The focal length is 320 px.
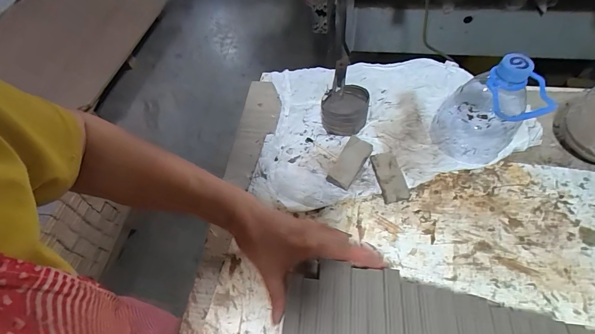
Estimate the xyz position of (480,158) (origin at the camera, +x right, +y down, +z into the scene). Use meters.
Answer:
(0.244, -0.011, 0.427)

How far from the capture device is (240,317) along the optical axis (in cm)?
34.6

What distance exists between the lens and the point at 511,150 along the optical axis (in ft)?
1.400

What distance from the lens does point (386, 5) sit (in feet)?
4.443

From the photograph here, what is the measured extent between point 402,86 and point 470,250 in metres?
0.256

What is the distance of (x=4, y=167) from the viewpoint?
194 mm

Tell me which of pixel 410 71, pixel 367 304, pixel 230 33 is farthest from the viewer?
pixel 230 33

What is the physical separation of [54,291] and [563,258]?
0.468 metres

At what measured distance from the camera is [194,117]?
2125 millimetres

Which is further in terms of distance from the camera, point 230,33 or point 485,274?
point 230,33

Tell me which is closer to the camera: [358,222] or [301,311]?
[301,311]

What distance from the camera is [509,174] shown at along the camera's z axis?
41.7cm

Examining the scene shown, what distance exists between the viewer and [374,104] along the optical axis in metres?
0.479

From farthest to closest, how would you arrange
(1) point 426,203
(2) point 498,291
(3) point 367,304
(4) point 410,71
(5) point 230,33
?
(5) point 230,33
(4) point 410,71
(1) point 426,203
(2) point 498,291
(3) point 367,304

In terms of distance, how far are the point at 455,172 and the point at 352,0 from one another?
114.1 centimetres

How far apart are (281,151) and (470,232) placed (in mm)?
261

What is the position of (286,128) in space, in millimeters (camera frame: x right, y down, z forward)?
(-18, -60, 491)

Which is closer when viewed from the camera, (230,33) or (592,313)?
(592,313)

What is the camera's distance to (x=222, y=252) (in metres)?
0.389

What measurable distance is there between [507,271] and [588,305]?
0.076m

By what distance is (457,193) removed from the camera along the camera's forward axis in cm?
40.8

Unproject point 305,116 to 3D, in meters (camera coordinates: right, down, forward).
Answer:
(0.012, -0.080, 0.505)

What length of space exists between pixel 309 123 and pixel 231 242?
21.4 cm
